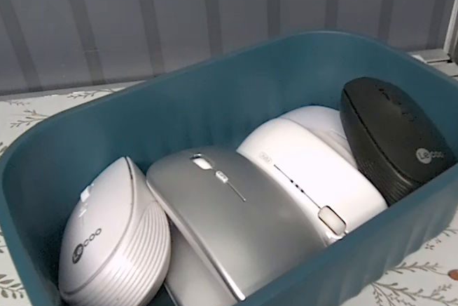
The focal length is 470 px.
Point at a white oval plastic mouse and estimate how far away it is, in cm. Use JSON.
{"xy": [118, 242], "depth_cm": 21.1}
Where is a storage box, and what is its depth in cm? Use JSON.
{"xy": [211, 102], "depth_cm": 30.8}
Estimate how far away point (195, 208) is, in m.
0.22
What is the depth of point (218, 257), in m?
0.21
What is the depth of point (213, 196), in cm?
22.9
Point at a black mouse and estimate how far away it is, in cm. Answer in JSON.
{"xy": [403, 154], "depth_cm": 26.2}
